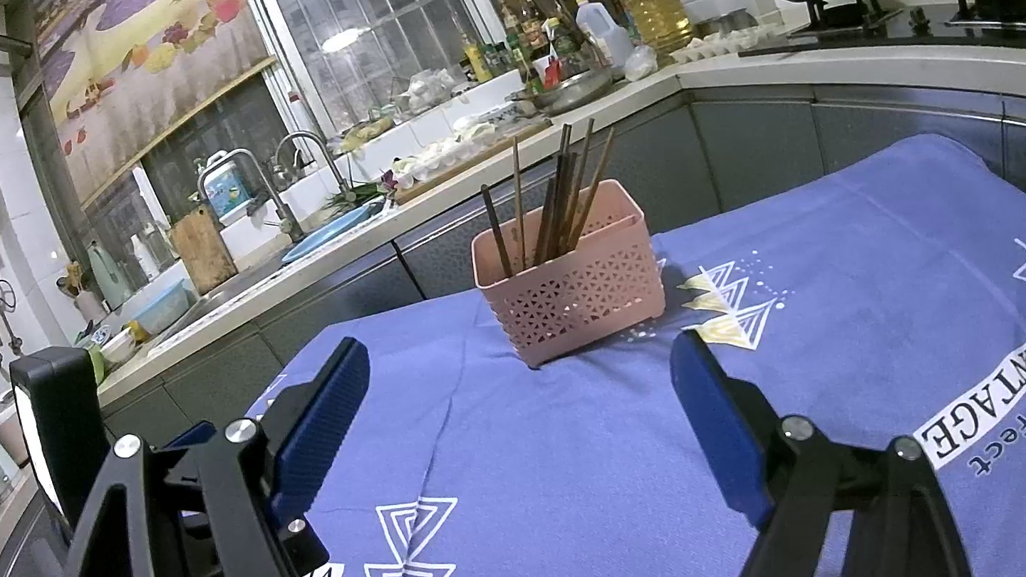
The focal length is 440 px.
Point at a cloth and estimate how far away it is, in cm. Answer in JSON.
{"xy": [506, 511], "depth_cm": 27.9}
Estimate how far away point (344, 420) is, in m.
0.099
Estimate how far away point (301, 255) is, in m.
0.930
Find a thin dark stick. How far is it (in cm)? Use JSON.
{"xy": [581, 222], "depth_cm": 36.7}
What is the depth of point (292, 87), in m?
1.284
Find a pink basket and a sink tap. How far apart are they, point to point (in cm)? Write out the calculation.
Pink basket: pixel (605, 286), depth: about 39.6 cm
Sink tap: pixel (292, 229), depth: about 114.8 cm
Gap in the image plane: about 73.3 cm
Depth gap = 114.8 - 39.6 = 75.2 cm
Distance = sqrt(gap in the image plane^2 + depth gap^2) = sqrt(73.3^2 + 75.2^2) = 105.0 cm
